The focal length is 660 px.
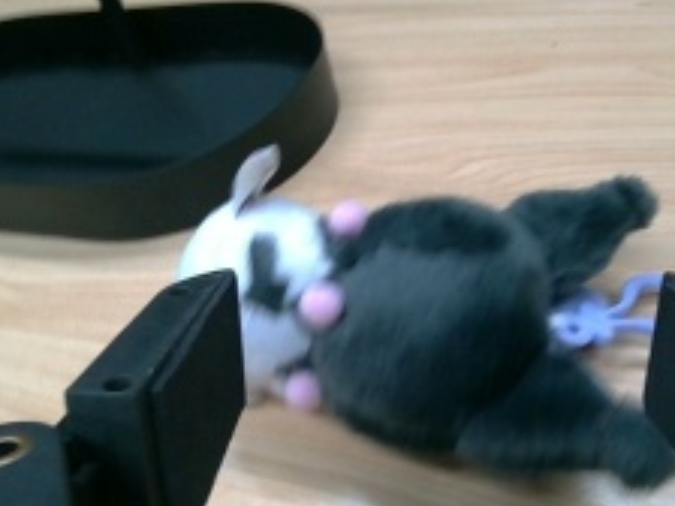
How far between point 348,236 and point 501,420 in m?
0.058

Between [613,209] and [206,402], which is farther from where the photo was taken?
[613,209]

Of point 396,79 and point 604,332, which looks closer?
point 604,332

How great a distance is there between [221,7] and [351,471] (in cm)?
27.5

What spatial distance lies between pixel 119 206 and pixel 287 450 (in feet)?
0.420

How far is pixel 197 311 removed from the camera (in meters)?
0.087

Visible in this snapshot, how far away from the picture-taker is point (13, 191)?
10.80 inches

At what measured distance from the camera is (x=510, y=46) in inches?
12.46

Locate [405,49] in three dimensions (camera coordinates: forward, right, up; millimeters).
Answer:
(339, 35, 103)

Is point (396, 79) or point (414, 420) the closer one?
point (414, 420)

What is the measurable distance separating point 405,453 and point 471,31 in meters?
0.241

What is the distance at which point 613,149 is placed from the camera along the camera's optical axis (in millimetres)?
240

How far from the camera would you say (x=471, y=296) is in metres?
0.140

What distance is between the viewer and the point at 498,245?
0.143 metres

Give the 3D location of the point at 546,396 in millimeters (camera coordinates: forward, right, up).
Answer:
(134, 45, -30)

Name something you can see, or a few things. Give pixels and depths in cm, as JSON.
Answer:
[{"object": "plush toy", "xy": [438, 326], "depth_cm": 14.1}]

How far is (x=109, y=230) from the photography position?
0.270 m

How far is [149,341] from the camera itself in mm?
80
